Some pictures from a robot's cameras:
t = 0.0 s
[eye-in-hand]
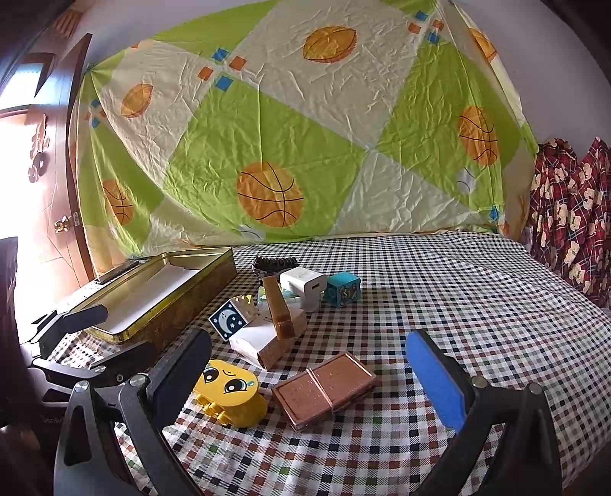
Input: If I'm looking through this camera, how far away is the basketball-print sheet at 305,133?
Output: 46.3 cm
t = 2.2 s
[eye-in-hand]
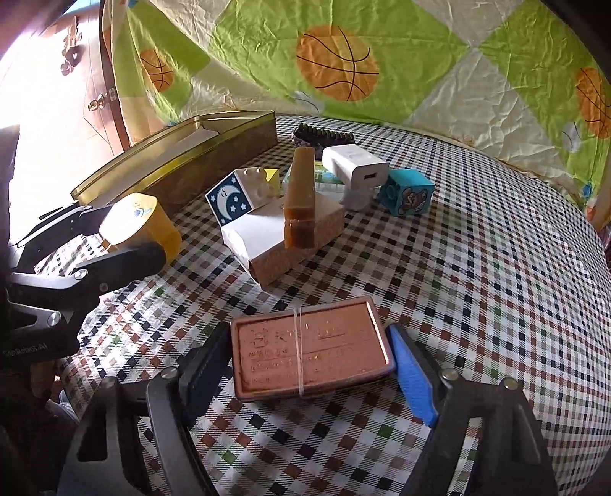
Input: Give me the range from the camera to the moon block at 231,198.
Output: 15.5 cm
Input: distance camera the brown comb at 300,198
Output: 12.1 cm
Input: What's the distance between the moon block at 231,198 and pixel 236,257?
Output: 4.2 cm
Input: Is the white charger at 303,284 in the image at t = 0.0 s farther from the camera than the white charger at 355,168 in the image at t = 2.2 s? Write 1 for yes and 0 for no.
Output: 1
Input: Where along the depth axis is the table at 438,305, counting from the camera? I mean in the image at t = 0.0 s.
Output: 26.2 cm
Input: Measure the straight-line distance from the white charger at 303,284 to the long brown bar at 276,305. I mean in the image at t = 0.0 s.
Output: 5.6 cm
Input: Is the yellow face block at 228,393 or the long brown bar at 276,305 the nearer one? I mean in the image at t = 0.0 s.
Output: the yellow face block
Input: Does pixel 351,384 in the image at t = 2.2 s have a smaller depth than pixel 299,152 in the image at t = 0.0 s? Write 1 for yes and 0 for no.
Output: 1
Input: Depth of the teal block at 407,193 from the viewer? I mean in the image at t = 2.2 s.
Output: 17.5 cm
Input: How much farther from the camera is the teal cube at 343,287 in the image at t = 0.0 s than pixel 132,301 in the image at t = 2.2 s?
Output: 15.0 cm
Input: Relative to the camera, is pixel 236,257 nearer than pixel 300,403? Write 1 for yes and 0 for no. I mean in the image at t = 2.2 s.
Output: 0
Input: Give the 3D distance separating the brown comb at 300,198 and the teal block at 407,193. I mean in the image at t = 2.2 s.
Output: 10.3 cm
